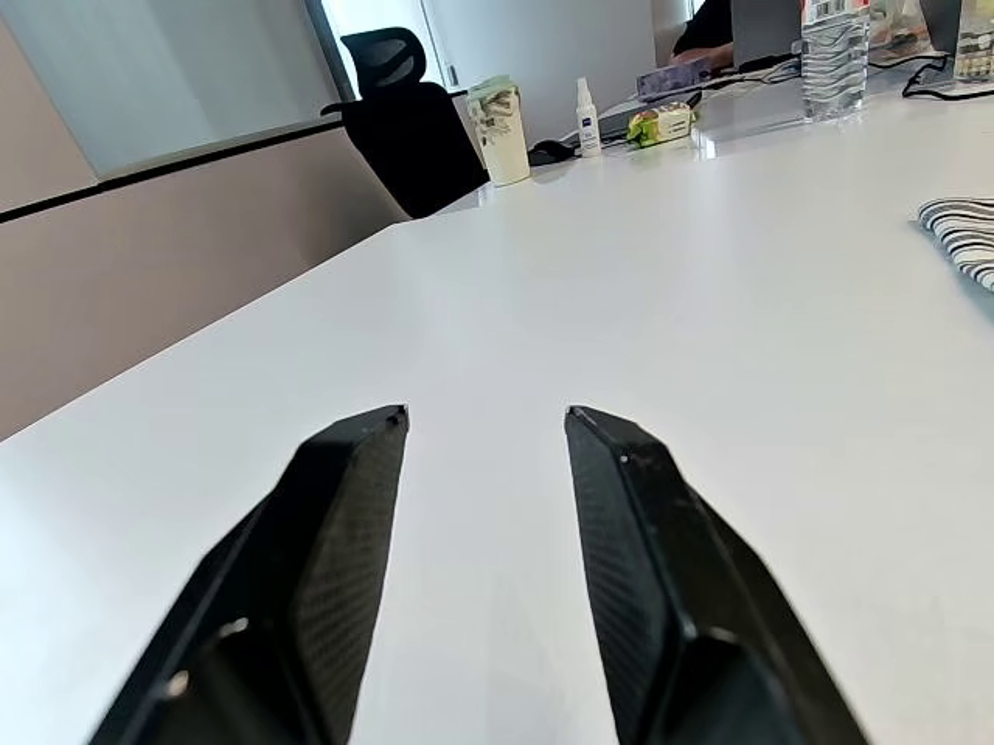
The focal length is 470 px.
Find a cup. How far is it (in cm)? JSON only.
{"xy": [494, 100], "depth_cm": 74.8}
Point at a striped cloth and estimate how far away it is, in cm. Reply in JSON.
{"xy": [960, 224], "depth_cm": 24.3}
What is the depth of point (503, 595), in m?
0.151
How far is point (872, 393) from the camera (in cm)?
17.6
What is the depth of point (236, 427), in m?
0.325
